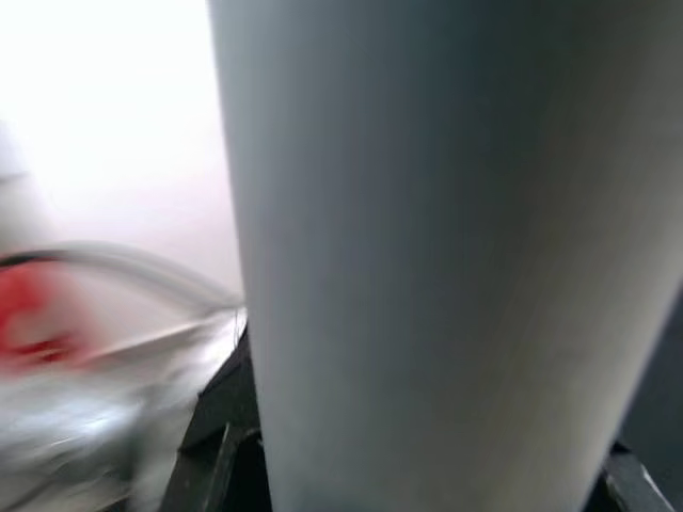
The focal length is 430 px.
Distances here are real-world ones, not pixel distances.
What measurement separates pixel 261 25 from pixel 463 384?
1.88 inches

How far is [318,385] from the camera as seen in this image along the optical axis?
0.060 metres

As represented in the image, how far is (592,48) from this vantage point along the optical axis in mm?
40

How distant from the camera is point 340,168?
0.047 meters

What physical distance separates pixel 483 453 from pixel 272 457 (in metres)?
0.031

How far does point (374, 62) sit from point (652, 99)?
28 mm

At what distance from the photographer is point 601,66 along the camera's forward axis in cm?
4.1

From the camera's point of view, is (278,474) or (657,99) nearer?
(657,99)

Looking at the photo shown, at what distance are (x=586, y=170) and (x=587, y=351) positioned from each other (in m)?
0.024

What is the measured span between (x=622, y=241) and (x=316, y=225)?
35mm

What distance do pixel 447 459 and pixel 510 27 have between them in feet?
0.177

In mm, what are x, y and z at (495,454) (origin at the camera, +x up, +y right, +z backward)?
(-29, 21, -61)

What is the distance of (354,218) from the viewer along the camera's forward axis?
0.049 m

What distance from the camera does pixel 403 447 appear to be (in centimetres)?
6.0

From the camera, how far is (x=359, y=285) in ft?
0.170

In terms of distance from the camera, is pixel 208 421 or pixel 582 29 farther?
pixel 208 421

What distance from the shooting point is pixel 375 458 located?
0.205 feet

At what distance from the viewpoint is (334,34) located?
43 millimetres

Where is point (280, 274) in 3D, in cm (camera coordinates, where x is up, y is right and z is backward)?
(-0.3, -0.8, -5.7)

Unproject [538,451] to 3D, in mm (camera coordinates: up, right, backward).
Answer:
(-28, 28, -61)
